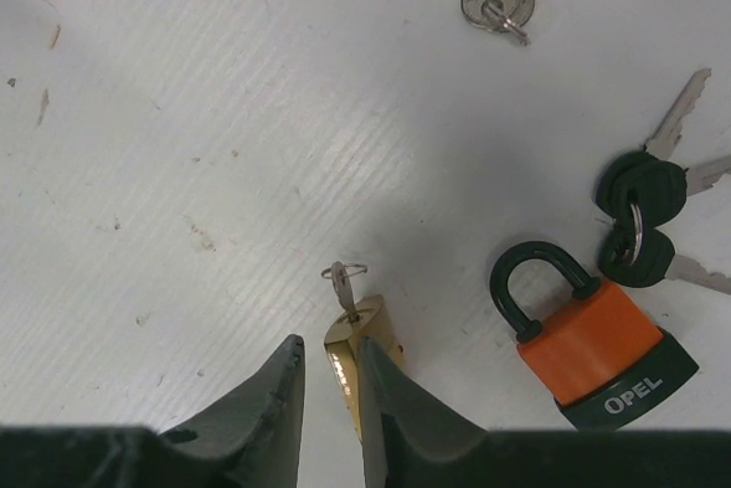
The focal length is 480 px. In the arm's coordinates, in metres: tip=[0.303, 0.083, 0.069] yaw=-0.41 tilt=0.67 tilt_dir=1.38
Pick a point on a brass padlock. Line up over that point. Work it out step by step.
Brass padlock: at (365, 319)
Spot straight below the gripper: (335, 338)
Offset right in the picture: about 0.008 m
Offset up in the picture: about 0.004 m
Picture right, in the arm's axes = (cos(yaw), sin(yaw)) = (cos(-0.41), sin(-0.41)) = (0.917, -0.399)
Picture up, in the arm's axes = (-sin(yaw), cos(yaw)) = (0.399, 0.917)
Move = offset right * picture right + offset up * picture up = 0.008 * (0.917, -0.399) + 0.004 * (0.399, 0.917) = (0.009, 0.000) m
Goal = tip + move = (0.303, 0.083) + (0.009, 0.000) = (0.312, 0.083) m
Distance to move = sqrt(0.009^2 + 0.000^2) = 0.009 m
Lined up before moving (within 0.02 m)? 0.009 < 0.02, so yes
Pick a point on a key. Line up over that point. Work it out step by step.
Key: at (658, 263)
Spot straight below the gripper: (335, 338)
Offset right in the picture: about 0.110 m
Offset up in the picture: about 0.023 m
Picture right, in the arm's axes = (cos(yaw), sin(yaw)) = (cos(-0.41), sin(-0.41)) = (0.917, -0.399)
Picture up, in the arm's axes = (-sin(yaw), cos(yaw)) = (0.399, 0.917)
Move = offset right * picture right + offset up * picture up = 0.110 * (0.917, -0.399) + 0.023 * (0.399, 0.917) = (0.110, -0.023) m
Goal = tip + move = (0.303, 0.083) + (0.110, -0.023) = (0.413, 0.060) m
Distance to move = sqrt(0.110^2 + (-0.023)^2) = 0.112 m
Lined up before moving (within 0.02 m)? 0.112 >= 0.02, so no
